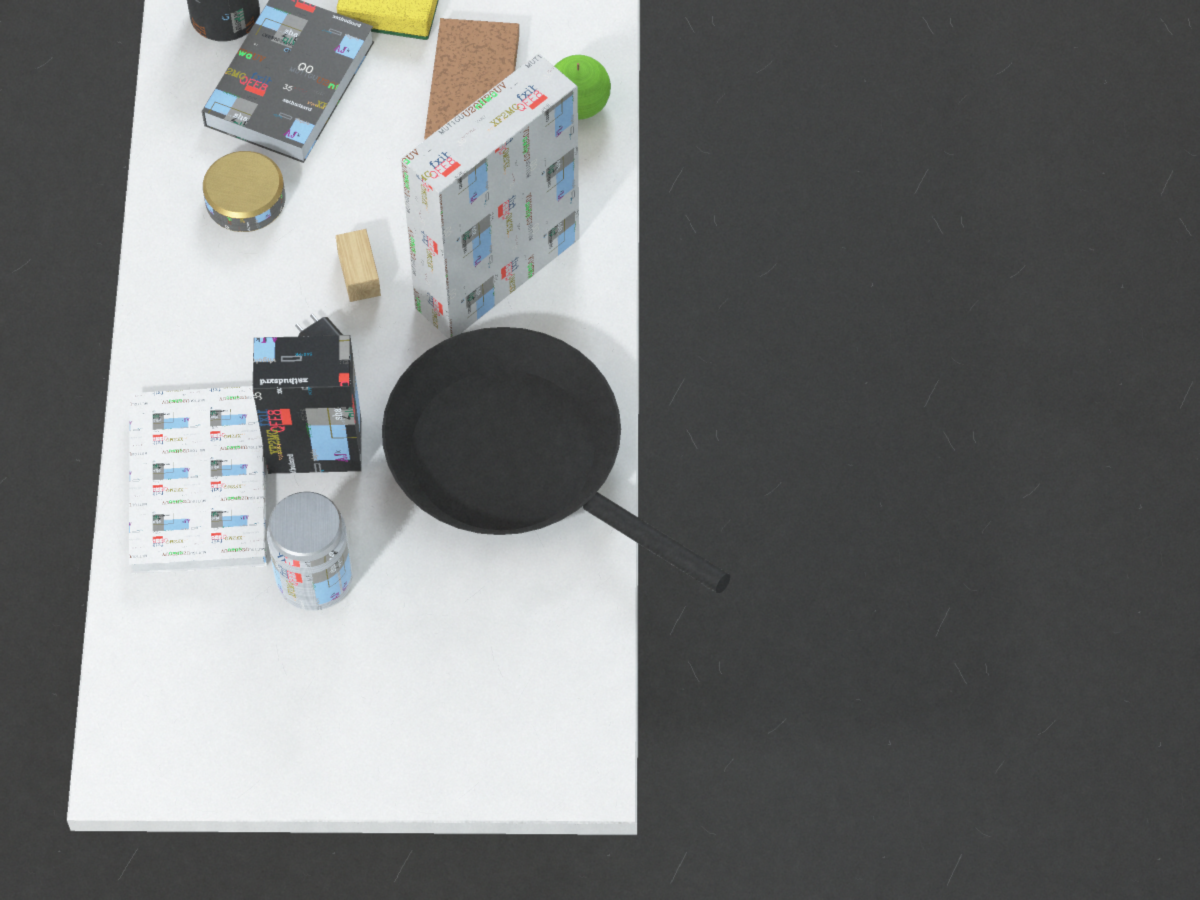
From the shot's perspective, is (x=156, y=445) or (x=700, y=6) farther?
(x=700, y=6)

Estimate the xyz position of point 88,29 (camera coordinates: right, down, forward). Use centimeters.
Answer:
(-67.7, -55.7, 431.2)

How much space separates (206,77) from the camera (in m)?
3.528

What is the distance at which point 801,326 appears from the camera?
408.5 cm

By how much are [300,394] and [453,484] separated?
0.688 ft

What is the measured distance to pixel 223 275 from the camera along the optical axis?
3404 millimetres

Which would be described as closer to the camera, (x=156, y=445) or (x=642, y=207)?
(x=156, y=445)

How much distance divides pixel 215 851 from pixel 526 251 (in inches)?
33.63

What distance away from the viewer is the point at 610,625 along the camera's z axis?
3.205 meters

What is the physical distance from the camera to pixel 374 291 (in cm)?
338.1

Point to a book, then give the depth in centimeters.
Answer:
(288, 77), 349.3 centimeters

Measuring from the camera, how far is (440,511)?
3.256 meters

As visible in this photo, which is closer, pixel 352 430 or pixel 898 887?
pixel 352 430

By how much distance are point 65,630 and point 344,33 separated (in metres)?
0.838

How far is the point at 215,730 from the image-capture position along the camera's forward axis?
315.1 cm

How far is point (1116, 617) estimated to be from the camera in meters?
3.886

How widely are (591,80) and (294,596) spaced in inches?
26.12

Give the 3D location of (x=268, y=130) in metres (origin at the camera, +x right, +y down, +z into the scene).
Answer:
(-0.352, -0.339, 3.459)
